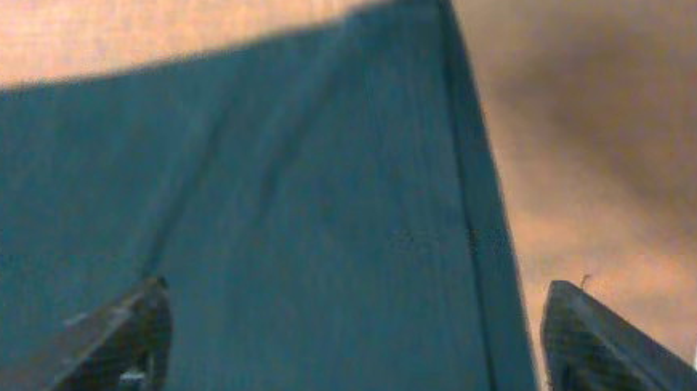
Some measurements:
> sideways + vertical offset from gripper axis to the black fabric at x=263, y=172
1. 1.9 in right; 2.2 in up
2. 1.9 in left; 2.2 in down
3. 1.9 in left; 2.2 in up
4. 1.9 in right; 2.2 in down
2.
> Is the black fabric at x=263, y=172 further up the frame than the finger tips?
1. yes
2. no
1.
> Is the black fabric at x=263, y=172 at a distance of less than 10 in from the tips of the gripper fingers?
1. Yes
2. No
1.
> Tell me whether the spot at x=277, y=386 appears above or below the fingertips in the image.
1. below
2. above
1.
